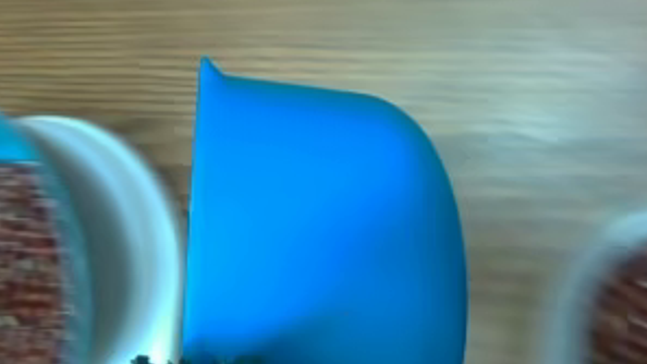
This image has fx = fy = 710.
Q1. Which one's further back, the surface at [83, 73] or the surface at [552, 267]?
A1. The surface at [83, 73]

Q2. The surface at [417, 256] is how far from the camera? Measure in millimetres.
A2. 115 millimeters

Q3. Answer this for the image: the surface at [443, 293] closer to the camera than the surface at [57, 282]?
A3. Yep

Q4. Is the surface at [53, 234] nearer to the camera than the surface at [271, 212], or the other way round?
A4. The surface at [271, 212]

